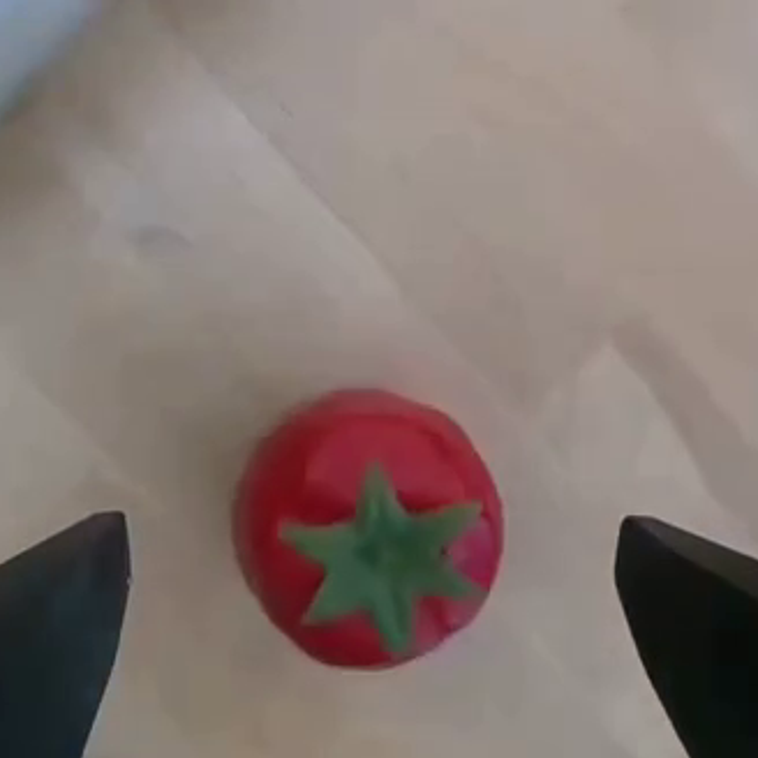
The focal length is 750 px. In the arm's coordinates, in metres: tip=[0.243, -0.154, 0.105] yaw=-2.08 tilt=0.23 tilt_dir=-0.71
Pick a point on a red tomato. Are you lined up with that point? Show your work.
Red tomato: pixel (368, 530)
Where the gripper would land: (342, 465)
Offset right in the image ≈ 0.005 m
Offset up in the image ≈ -0.013 m
Image right, in the arm's axes = (cos(yaw), sin(yaw)) = (cos(-2.08), sin(-2.08)) = (-0.487, -0.873)
Image up, in the arm's axes = (-sin(yaw), cos(yaw)) = (0.873, -0.487)
Move = offset right × image right + offset up × image up = 0.005 × (-0.487, -0.873) + (-0.013) × (0.873, -0.487) = (-0.014, 0.002) m
Goal = tip + move = (0.243, -0.154) + (-0.014, 0.002) = (0.229, -0.152) m
Distance to move = √((-0.014)² + 0.002²) = 0.014 m
Lined up (within 0.02 m)? 0.014 < 0.02, so yes
